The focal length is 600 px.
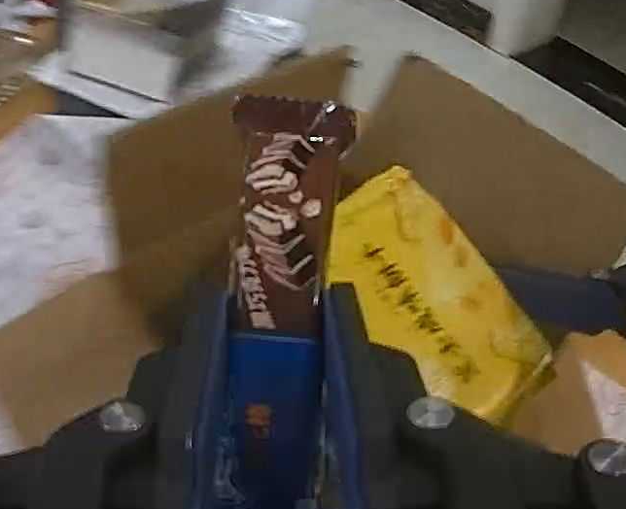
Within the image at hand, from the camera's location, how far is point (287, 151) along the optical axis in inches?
5.29

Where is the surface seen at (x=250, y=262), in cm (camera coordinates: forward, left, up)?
(12.4, 1.3, -0.2)

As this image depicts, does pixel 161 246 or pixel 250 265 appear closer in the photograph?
pixel 250 265

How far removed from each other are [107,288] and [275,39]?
42.0 centimetres

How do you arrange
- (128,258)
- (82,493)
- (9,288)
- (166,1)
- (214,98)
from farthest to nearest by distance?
(166,1)
(9,288)
(128,258)
(214,98)
(82,493)

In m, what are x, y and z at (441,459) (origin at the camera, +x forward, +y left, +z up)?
(0.075, -0.017, -0.028)

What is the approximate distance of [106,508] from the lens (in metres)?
0.068

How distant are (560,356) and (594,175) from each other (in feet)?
0.278

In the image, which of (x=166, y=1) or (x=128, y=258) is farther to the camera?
(x=166, y=1)

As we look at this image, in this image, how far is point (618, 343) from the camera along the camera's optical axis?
0.400 meters

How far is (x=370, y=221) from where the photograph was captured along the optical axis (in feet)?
0.615

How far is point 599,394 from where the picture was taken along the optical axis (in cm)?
36.8

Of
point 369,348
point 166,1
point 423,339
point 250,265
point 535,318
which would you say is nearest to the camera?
point 369,348

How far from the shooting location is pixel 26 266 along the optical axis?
15.29 inches

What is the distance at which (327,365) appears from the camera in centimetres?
11.0

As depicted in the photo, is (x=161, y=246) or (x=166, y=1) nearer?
(x=161, y=246)

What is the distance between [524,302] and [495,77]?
150.0cm

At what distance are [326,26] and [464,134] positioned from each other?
1.479 meters

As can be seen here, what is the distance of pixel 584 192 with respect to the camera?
0.846ft

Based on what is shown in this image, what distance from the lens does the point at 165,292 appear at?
11.53 inches

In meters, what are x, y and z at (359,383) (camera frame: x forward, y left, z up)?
(0.093, -0.007, -0.020)

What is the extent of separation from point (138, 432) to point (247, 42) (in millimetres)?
558

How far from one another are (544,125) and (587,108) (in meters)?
0.202
